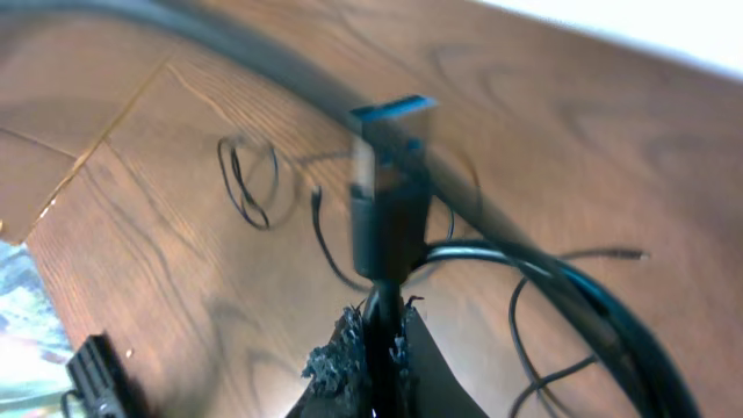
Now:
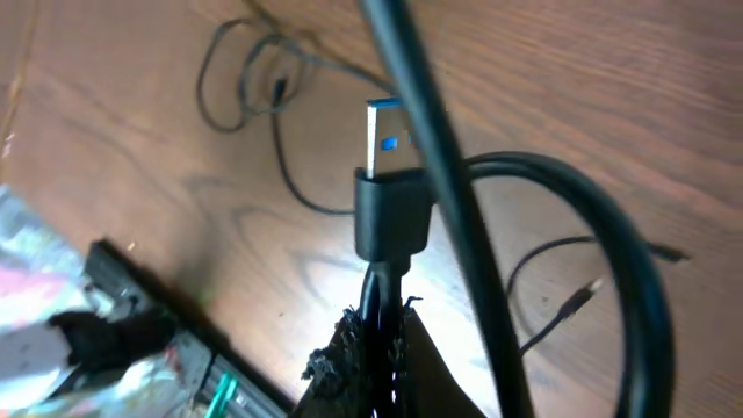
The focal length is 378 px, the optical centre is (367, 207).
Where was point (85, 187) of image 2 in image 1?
[105, 274]
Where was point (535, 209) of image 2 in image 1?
out of view
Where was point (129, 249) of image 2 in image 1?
[125, 355]
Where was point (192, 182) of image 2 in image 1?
[216, 307]
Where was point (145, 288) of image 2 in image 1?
[126, 408]
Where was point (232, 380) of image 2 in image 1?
out of view
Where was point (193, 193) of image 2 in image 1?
[213, 319]
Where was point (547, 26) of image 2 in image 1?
[599, 275]
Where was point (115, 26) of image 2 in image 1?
[193, 141]
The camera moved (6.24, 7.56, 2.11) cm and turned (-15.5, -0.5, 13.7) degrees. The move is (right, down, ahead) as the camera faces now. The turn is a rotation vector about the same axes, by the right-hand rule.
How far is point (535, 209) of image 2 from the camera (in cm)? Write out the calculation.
Same point in image 1: out of view, so can't triangulate
Estimated depth ~ 34.2 cm
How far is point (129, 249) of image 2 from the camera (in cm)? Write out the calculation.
Same point in image 1: (125, 355)
Lens distortion: small
Without the rotation = (125, 355) rotated by (15.5, 0.5, -13.7) degrees = (176, 293)
Parallax in x = 176 - 129 = 47 px
Pixels from centre = 176 - 367 = -191 px
Depth = (focal length * move right - pixels from centre * move ahead) / parallax = (378 * 6.24 - (-191) * 2.11) / 47 = (2358.72 - (-403.01)) / 47 = 2761.73 / 47 = 58.8 cm
